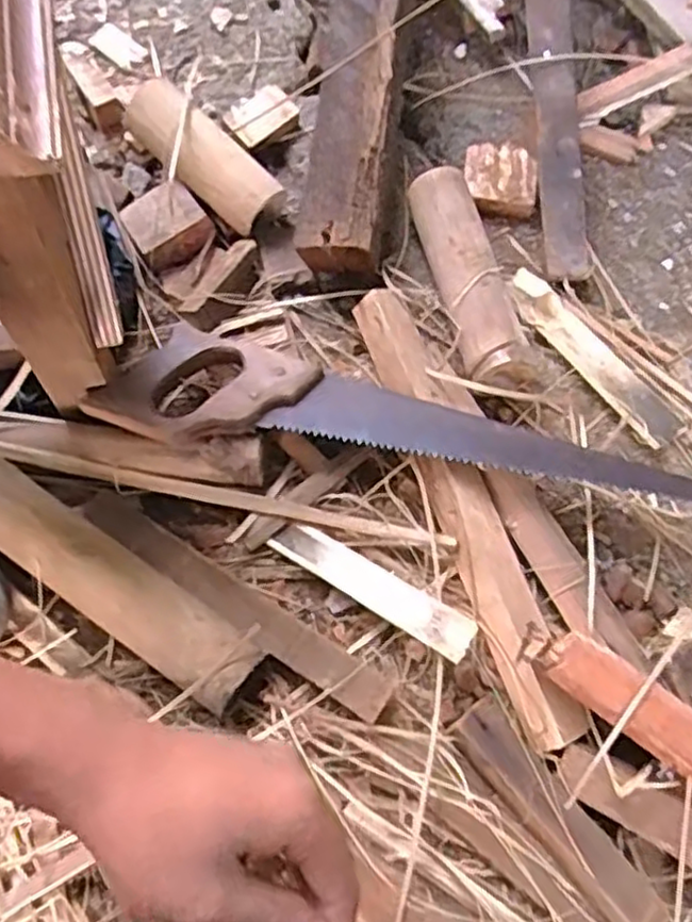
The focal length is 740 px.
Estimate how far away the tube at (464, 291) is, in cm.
57.7
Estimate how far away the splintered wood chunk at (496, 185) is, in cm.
64.5
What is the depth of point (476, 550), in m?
0.50
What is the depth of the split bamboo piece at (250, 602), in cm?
50.7
